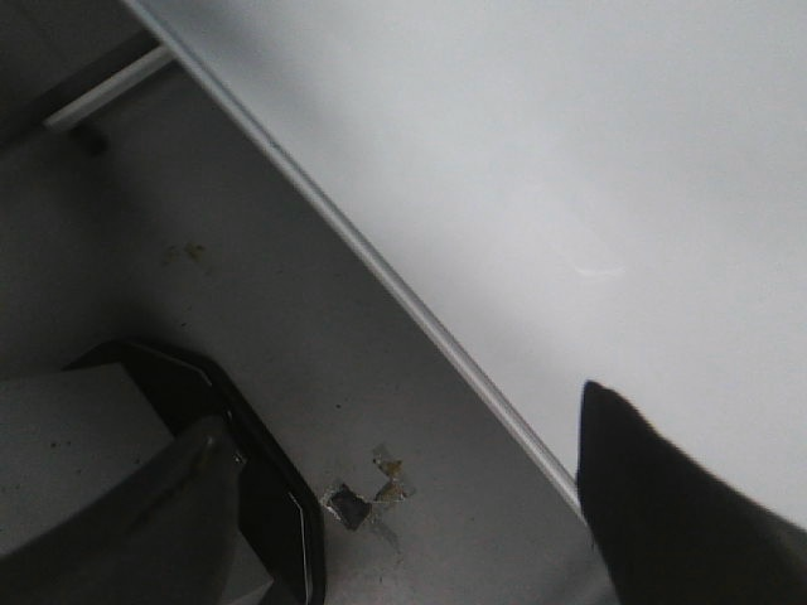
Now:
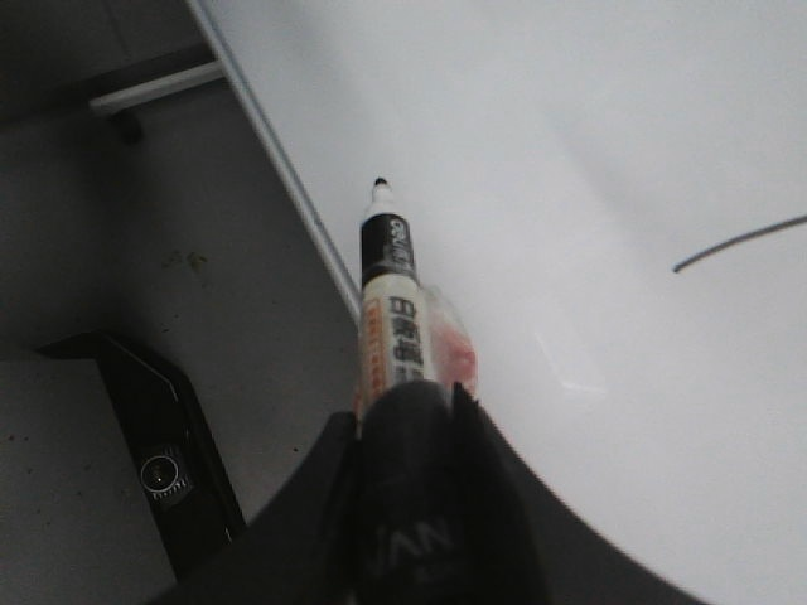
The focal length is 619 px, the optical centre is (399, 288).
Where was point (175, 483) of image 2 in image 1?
[229, 459]
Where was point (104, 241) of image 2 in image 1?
[99, 254]
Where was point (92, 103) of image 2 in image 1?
[47, 123]
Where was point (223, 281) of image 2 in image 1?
[225, 263]
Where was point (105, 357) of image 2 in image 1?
[129, 360]
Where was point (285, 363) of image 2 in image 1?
[306, 326]
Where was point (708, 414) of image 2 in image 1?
[704, 193]
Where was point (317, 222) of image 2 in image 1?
[276, 143]
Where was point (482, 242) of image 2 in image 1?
[438, 100]
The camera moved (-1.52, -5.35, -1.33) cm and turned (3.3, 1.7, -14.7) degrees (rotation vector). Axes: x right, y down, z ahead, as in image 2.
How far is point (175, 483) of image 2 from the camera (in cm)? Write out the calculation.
Same point in image 1: (229, 459)
Lens distortion: small
Corrected for the turn = (229, 459) rotated by (-3.3, -1.7, 14.7) degrees = (163, 447)
Disparity in y = 447 - 483 = -36 px
Pixels from centre = 447 - 288 = 159 px
Depth = (focal length * move down - pixels from centre * move ahead) / disparity = (619 * (-5.35) - 159 * (-1.33)) / (-36) = (-3311.65 - (-211.47)) / (-36) = -3100.18 / (-36) = 86.1 cm
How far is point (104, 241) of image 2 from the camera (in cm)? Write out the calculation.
Same point in image 1: (99, 254)
Lens distortion: small
Corrected for the turn = (99, 254) rotated by (-3.3, -1.7, 14.7) degrees = (92, 211)
Disparity in y = 211 - 241 = -30 px
Pixels from centre = 211 - 288 = -77 px
Depth = (focal length * move down - pixels from centre * move ahead) / disparity = (619 * (-5.35) - (-77) * (-1.33)) / (-30) = (-3311.65 - 102.41) / (-30) = -3414.06 / (-30) = 113.8 cm
